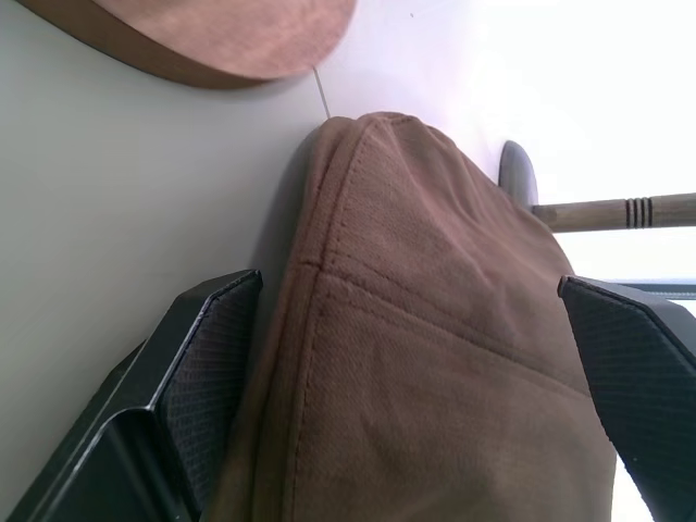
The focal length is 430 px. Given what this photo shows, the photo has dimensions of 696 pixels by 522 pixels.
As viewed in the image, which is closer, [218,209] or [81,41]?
[81,41]

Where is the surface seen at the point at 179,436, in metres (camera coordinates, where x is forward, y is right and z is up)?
(0.062, -0.024, -0.026)

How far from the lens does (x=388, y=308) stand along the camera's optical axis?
92mm

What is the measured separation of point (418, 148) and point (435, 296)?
0.185ft

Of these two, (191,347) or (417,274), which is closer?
(191,347)

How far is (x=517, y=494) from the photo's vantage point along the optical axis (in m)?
0.11

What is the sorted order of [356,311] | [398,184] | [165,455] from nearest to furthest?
[165,455], [356,311], [398,184]

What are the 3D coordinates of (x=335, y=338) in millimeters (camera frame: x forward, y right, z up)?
(81, -1, -15)

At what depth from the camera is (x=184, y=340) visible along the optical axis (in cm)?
6.4

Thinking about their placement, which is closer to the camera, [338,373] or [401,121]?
[338,373]

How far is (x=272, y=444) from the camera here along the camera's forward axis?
0.242 ft

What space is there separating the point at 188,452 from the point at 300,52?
0.338 ft

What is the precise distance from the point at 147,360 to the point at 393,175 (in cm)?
7.3

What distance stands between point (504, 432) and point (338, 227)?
0.07 meters

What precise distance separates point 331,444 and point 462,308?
55mm

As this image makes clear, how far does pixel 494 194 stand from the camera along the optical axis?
0.657 ft

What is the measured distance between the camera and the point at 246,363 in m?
0.08

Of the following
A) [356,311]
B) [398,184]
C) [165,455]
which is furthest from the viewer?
[398,184]

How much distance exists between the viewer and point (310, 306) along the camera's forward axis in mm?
81

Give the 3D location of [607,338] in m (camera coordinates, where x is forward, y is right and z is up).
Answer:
(0.084, 0.052, -0.015)

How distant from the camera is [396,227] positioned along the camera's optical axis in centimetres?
10.4

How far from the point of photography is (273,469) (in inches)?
2.85
